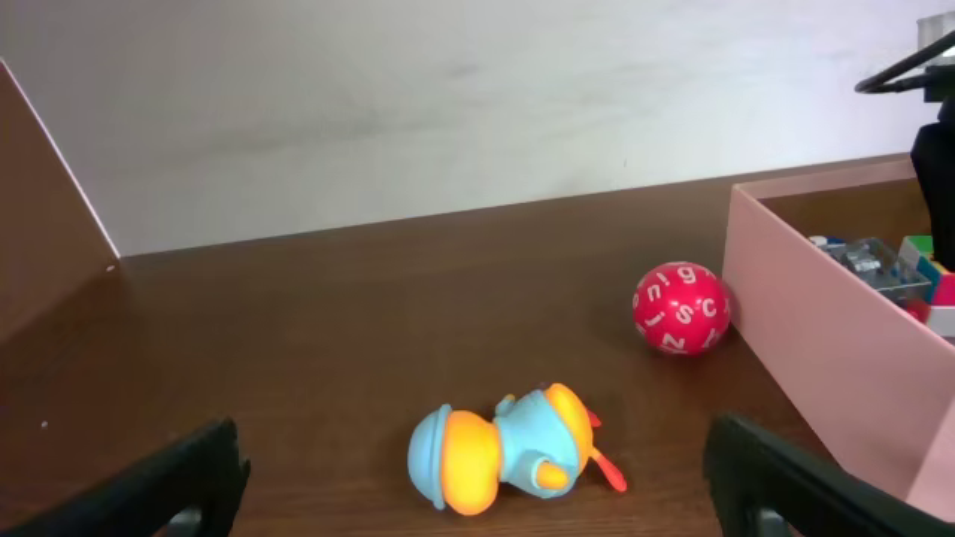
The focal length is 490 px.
Gripper-view vertical move to the duck toy near (528, 449): Down
the red numbered ball near (681, 297) L/R of the jaws: Right
the duck toy near (528, 449) approach depth from the jaw tips: 11.2 centimetres
lateral correction for the duck toy near (528, 449): Right: 2.6 centimetres
the red numbered ball near (681, 297) approach depth from the jaw tips: 20.8 centimetres
